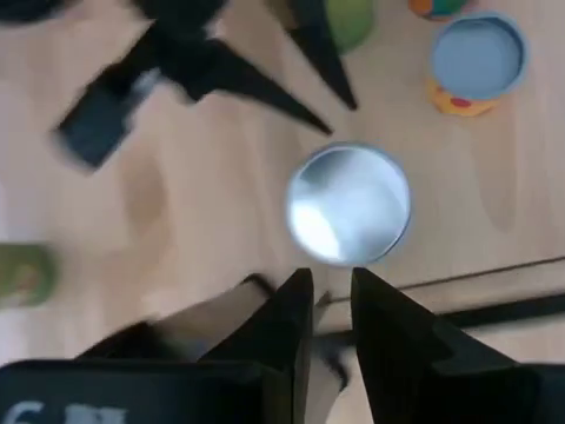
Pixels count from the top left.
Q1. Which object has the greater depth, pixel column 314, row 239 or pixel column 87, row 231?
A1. pixel column 87, row 231

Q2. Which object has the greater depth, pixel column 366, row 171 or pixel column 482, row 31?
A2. pixel column 482, row 31

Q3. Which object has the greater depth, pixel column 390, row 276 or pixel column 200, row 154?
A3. pixel column 200, row 154

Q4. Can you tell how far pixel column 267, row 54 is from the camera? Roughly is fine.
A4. 371 mm

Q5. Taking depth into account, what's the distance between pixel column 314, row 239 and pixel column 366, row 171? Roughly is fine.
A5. 45 mm

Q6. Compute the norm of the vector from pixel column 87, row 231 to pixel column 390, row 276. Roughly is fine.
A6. 302 mm

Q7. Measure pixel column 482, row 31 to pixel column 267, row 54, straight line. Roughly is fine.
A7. 191 mm

